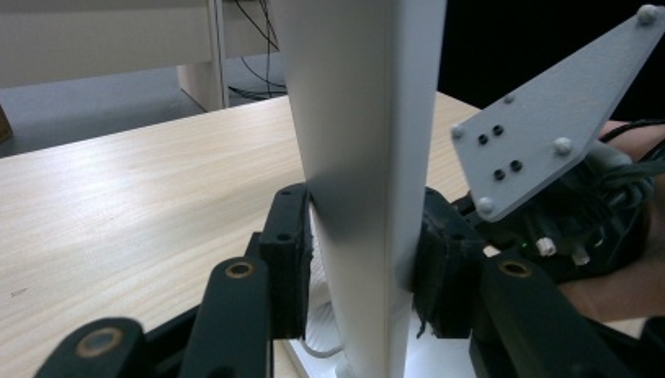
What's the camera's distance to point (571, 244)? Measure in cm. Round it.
Around 14 centimetres.

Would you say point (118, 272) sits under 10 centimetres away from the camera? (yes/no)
no

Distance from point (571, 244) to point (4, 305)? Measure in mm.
335 millimetres or so.

